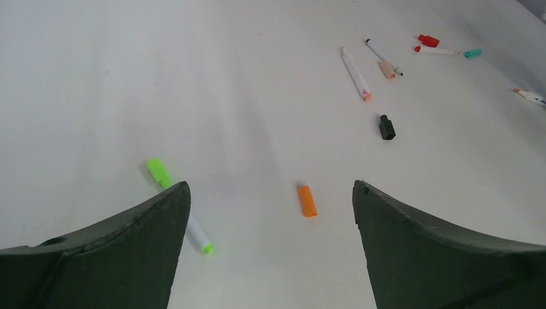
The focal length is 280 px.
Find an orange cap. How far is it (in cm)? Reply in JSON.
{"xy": [304, 191], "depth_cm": 28.2}
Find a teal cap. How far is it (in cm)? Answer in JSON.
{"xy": [470, 54], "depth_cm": 47.8}
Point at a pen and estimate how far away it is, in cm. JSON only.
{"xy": [358, 80], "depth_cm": 38.6}
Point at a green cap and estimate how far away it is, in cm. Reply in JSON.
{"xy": [156, 167], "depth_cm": 26.5}
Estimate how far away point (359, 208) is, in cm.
13.8
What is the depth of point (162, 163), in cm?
27.9
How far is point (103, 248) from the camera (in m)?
0.074
